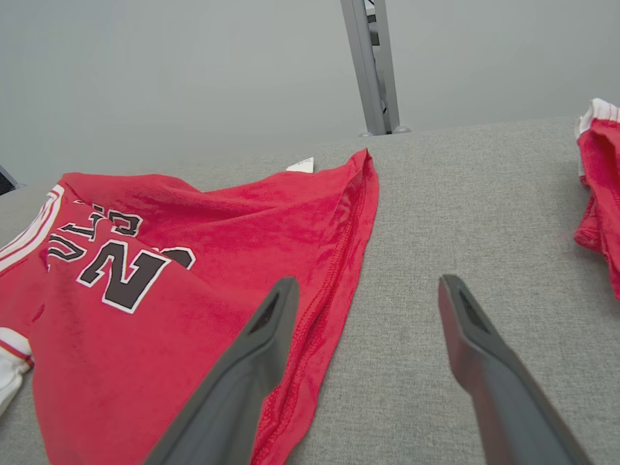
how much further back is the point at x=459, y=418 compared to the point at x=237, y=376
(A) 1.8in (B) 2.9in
B
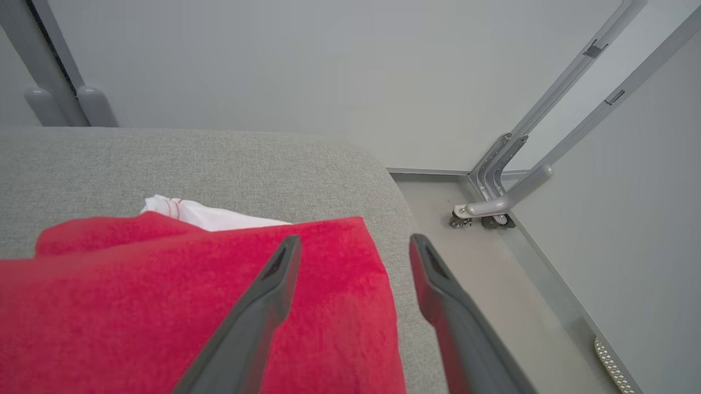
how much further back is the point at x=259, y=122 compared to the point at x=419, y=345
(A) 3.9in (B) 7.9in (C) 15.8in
C
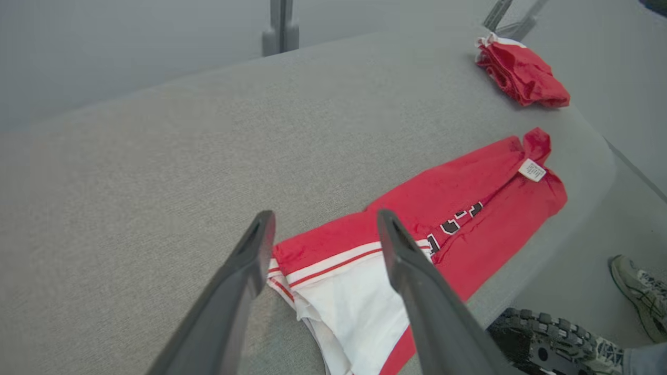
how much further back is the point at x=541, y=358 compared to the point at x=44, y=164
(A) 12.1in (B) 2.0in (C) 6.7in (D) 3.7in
C
